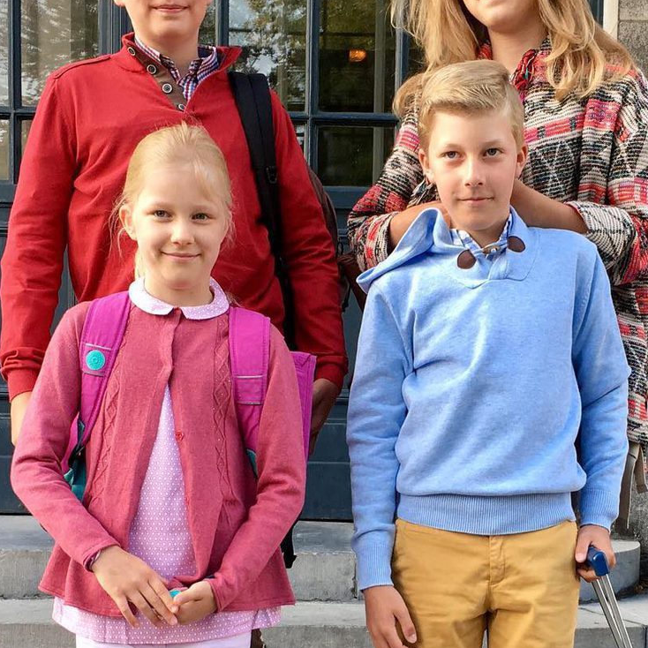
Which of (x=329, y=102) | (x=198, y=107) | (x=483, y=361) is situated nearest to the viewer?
(x=483, y=361)

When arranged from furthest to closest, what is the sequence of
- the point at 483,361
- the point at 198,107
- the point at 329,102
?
1. the point at 329,102
2. the point at 198,107
3. the point at 483,361

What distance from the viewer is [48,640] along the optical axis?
3.55 metres

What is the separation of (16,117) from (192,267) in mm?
3050

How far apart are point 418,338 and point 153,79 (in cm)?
79

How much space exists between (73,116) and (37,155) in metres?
0.11

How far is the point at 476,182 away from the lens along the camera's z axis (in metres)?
1.78

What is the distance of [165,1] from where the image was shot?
2.04 meters

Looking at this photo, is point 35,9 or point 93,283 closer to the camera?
point 93,283

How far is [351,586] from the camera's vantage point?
3.76 m

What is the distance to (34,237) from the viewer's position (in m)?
2.08

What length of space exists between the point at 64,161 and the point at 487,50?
917 mm

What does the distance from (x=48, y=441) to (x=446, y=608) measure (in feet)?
2.49

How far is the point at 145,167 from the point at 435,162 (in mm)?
523

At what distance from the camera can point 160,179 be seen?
5.97 ft

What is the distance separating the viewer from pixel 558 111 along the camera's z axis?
6.45 feet

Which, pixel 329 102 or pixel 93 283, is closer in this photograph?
pixel 93 283

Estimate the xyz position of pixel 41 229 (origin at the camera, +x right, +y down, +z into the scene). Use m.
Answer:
(-0.57, -0.19, 2.08)

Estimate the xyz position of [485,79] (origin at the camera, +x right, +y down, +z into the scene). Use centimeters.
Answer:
(29, -44, 182)

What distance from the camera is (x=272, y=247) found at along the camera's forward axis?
2.21 metres

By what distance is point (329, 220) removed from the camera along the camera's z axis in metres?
2.31

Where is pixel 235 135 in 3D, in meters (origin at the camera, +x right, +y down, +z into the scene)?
(-0.19, -0.40, 2.16)

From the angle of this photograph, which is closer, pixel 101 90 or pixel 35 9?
pixel 101 90
